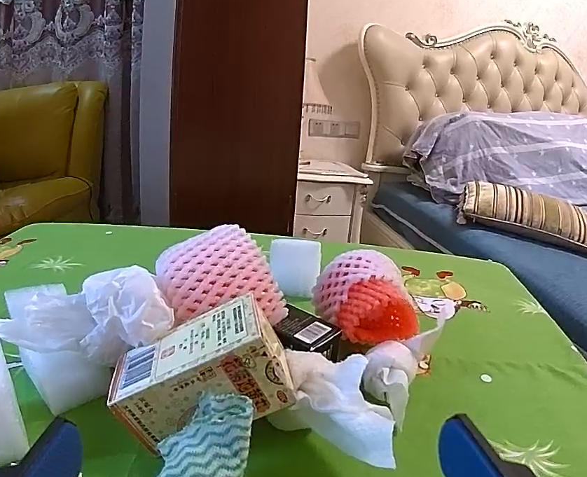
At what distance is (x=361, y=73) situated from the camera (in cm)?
202.7

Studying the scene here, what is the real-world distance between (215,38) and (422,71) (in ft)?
4.802

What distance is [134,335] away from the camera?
248 mm

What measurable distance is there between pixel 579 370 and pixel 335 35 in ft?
6.490

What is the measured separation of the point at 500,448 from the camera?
0.251 metres

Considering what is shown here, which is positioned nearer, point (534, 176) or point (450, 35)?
point (534, 176)

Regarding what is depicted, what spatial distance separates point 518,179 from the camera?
163.3 centimetres

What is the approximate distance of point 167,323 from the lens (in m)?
0.252

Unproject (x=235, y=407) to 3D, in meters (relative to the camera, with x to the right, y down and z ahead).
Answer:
(-0.029, 0.084, 0.203)

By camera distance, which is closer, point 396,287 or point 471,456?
point 471,456

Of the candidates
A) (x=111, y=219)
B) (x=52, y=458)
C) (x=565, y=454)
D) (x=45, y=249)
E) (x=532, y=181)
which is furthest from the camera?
(x=111, y=219)

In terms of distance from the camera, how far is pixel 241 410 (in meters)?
0.202

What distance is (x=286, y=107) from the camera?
88.6cm

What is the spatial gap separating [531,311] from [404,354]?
27.2 cm

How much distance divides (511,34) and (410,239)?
56.48 inches

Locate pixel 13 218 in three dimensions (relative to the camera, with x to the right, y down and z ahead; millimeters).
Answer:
(-768, -81, 1017)

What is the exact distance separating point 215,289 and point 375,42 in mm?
1946

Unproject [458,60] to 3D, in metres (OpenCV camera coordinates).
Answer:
(0.848, -0.934, 1.978)

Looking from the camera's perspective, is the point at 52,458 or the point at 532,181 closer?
the point at 52,458

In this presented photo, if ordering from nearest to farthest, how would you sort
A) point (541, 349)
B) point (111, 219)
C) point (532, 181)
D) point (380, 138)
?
point (541, 349), point (532, 181), point (111, 219), point (380, 138)

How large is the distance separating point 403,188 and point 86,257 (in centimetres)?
162.0

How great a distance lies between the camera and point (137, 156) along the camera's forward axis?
1793 mm

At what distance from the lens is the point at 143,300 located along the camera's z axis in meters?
0.250
